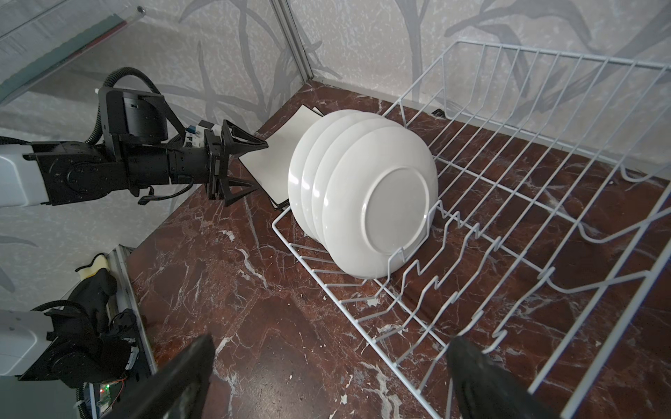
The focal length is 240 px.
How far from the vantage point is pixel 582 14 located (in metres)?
0.301

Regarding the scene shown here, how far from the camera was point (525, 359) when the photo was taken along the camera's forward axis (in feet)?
0.906

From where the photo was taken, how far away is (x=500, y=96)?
42.9 cm

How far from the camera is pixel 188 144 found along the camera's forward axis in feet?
1.258

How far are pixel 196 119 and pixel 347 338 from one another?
632mm

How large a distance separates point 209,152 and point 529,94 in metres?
0.536

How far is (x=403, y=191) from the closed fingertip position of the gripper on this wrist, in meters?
0.234

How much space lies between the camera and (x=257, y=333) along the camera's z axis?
0.395 m

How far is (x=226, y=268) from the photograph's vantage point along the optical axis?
1.579 ft

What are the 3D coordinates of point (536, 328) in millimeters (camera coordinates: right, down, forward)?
(255, 133, 286)

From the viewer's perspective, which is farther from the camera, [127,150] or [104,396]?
[104,396]

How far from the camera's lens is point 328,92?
0.679 metres

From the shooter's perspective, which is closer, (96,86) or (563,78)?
(563,78)

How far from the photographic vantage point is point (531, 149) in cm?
39.8

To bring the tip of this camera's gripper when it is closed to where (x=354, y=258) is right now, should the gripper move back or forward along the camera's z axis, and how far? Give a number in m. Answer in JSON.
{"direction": "forward", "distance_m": 0.189}

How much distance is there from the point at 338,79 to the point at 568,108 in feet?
1.742

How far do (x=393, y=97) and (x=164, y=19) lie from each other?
0.538m

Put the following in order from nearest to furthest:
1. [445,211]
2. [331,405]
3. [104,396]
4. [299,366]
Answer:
[331,405], [299,366], [445,211], [104,396]

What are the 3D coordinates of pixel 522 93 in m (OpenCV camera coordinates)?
(0.334, -0.190, 0.403)

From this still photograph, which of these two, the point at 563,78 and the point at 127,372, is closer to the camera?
the point at 563,78

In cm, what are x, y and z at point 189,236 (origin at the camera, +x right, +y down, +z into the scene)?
(-32.9, 5.6, 56.7)

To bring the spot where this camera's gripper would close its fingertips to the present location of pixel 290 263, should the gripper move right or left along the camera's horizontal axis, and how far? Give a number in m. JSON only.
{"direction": "left", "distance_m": 0.067}

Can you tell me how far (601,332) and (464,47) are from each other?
434mm

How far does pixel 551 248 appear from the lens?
1.046ft

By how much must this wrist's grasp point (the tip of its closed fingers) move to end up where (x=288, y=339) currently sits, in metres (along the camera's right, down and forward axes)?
(-0.060, 0.140, 0.280)

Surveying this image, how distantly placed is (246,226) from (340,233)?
1.026 feet

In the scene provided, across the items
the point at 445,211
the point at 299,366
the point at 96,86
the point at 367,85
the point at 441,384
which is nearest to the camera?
the point at 441,384
